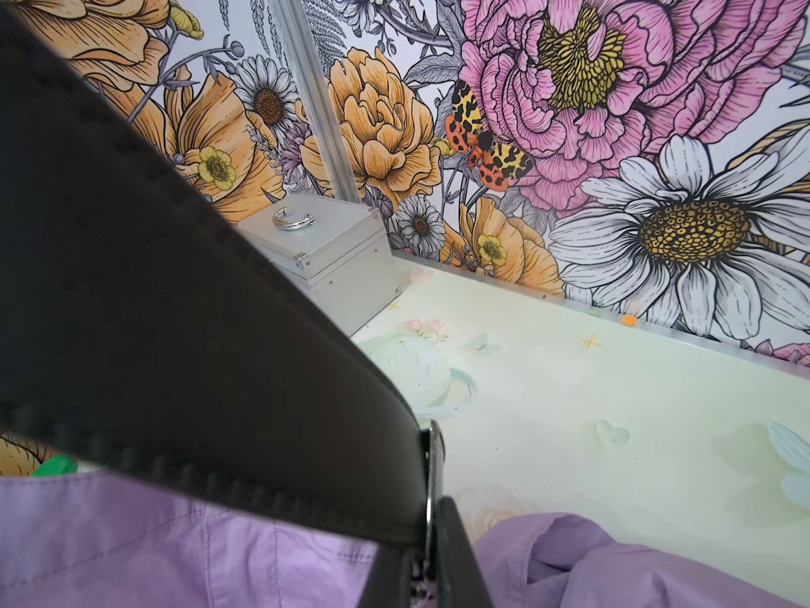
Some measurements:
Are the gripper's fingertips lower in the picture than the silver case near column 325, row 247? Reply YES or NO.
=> YES.
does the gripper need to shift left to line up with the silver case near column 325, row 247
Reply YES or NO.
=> YES.
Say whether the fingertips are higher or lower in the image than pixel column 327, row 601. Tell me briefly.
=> In the image, the fingertips appear higher than pixel column 327, row 601.
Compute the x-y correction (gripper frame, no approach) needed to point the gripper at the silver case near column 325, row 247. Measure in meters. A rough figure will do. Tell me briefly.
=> Go 0.15 meters left and 0.05 meters down.
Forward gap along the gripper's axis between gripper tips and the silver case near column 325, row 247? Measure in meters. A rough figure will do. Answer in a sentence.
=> The approach depth from the fingertips to the silver case near column 325, row 247 is about 0.42 meters.
